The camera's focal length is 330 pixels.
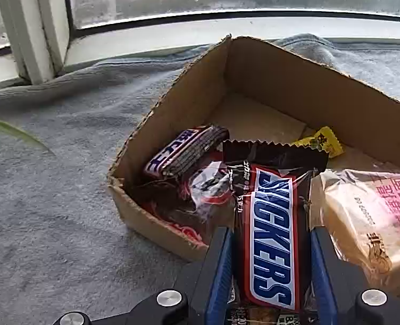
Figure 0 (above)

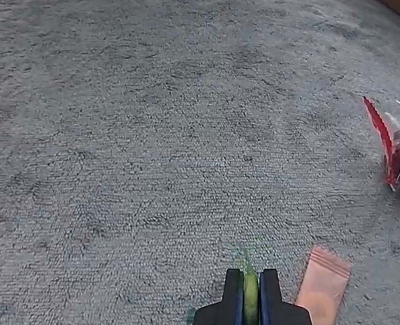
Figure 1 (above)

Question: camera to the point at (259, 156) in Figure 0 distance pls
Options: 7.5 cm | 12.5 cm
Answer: 12.5 cm

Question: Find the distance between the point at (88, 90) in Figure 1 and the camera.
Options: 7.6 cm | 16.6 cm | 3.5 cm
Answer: 16.6 cm

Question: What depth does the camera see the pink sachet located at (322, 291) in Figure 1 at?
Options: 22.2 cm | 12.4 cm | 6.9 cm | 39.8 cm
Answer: 12.4 cm

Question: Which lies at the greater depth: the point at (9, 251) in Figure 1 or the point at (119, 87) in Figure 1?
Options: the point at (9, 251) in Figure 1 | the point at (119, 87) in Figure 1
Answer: the point at (119, 87) in Figure 1

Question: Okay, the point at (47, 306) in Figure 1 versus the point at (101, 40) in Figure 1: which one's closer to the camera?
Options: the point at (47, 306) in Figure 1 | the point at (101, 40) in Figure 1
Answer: the point at (47, 306) in Figure 1

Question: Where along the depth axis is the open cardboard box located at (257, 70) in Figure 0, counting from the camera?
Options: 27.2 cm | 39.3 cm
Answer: 27.2 cm

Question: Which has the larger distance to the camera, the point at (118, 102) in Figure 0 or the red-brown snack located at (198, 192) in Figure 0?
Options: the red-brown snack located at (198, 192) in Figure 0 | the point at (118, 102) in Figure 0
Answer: the point at (118, 102) in Figure 0

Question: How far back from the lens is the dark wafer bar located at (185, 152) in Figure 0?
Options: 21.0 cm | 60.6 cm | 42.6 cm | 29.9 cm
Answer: 21.0 cm

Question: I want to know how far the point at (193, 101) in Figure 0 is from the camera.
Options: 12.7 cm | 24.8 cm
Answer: 24.8 cm

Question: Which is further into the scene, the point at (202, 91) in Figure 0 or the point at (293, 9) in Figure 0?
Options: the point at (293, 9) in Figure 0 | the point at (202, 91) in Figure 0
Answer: the point at (293, 9) in Figure 0

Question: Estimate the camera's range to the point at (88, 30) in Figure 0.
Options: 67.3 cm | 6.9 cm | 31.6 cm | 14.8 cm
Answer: 31.6 cm

